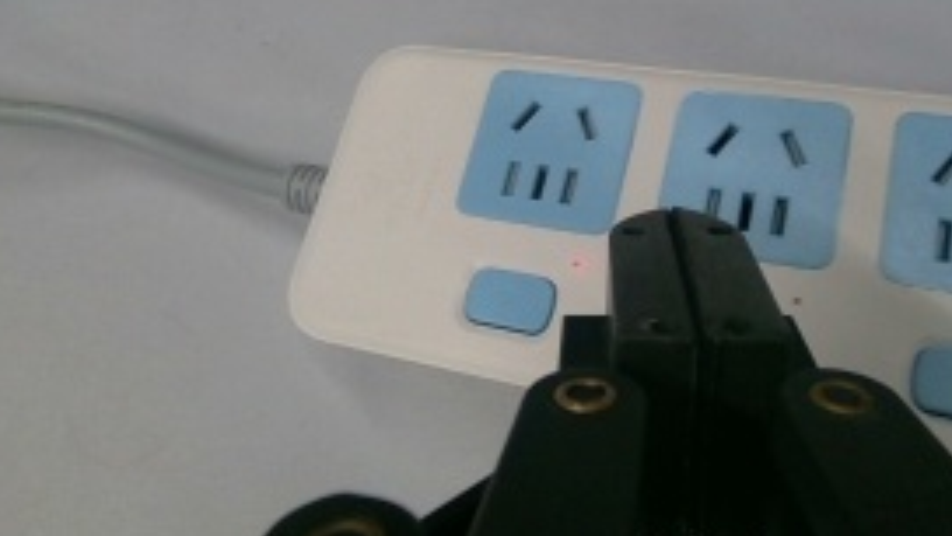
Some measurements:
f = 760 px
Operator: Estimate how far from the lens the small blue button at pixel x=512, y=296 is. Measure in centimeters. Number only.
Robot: 14.9
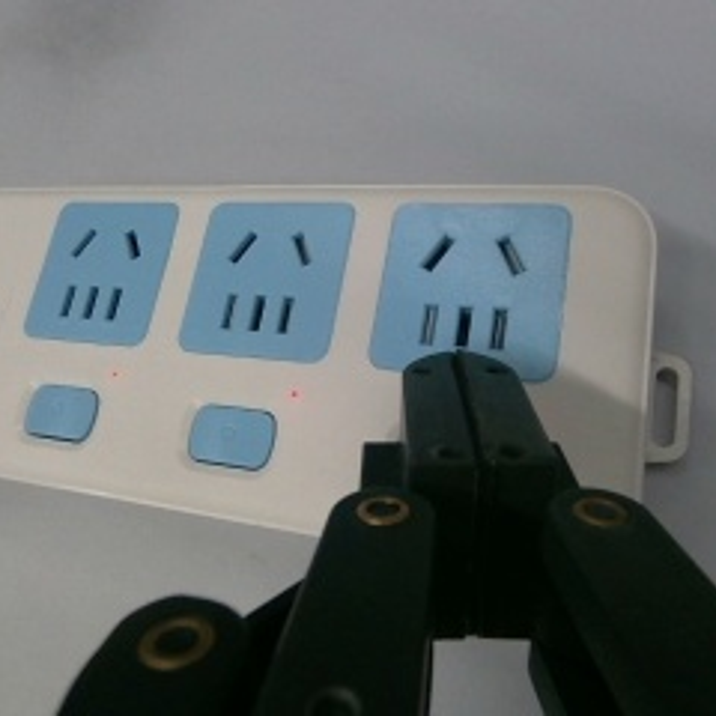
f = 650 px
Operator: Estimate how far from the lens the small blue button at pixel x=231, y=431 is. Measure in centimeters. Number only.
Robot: 12.4
